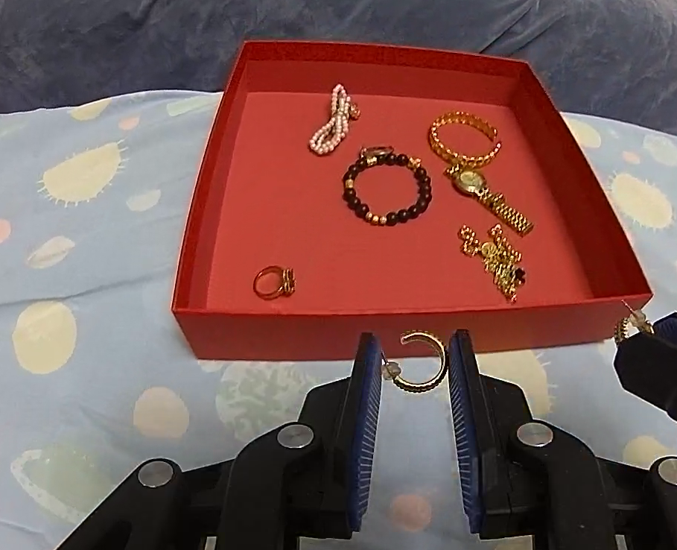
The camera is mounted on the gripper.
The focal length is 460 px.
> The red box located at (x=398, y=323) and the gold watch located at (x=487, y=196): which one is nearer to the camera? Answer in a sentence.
Of the gold watch located at (x=487, y=196) and the red box located at (x=398, y=323), the one nearer the lens is the red box.
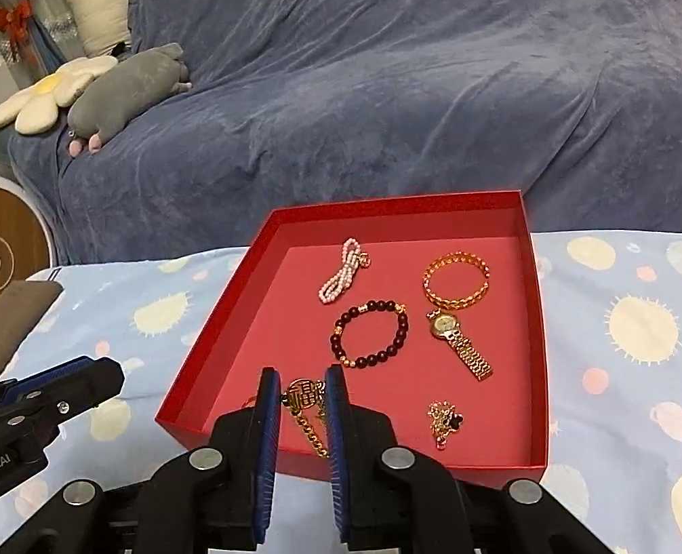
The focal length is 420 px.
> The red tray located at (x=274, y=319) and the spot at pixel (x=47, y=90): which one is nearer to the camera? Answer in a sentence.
Of the spot at pixel (x=47, y=90) and the red tray located at (x=274, y=319), the one nearer the lens is the red tray located at (x=274, y=319).
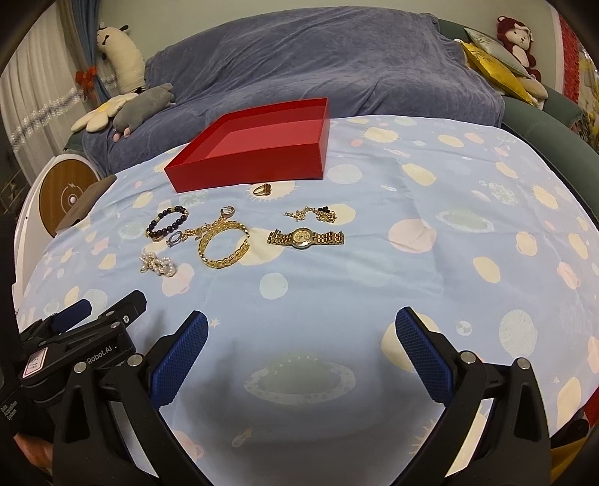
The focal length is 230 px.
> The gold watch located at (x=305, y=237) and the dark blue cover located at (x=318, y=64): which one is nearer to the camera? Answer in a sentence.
Of the dark blue cover located at (x=318, y=64) and the gold watch located at (x=305, y=237), the one nearer the lens is the gold watch.
